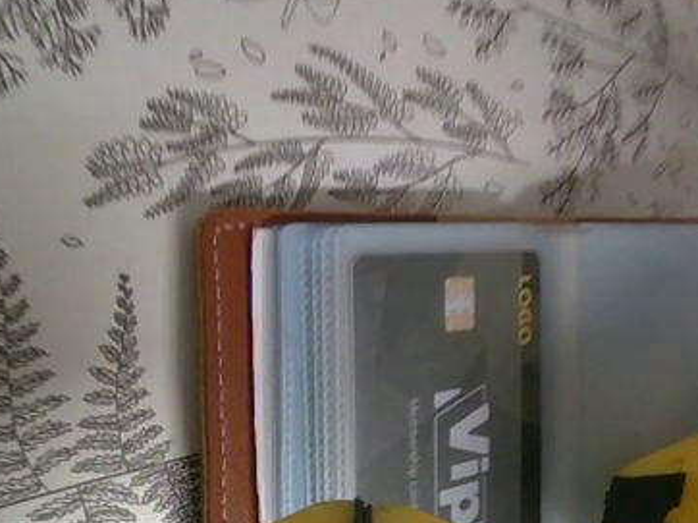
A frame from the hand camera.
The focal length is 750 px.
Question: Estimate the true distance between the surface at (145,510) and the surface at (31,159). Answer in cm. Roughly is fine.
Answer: 6 centimetres

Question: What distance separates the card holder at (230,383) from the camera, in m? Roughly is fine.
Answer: 0.13 metres

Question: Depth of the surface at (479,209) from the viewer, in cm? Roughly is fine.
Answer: 18 centimetres

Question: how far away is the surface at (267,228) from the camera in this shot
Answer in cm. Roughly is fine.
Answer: 13 centimetres

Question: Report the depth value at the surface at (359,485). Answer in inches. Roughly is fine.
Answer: 5 inches

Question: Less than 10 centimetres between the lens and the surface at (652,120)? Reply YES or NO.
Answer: NO

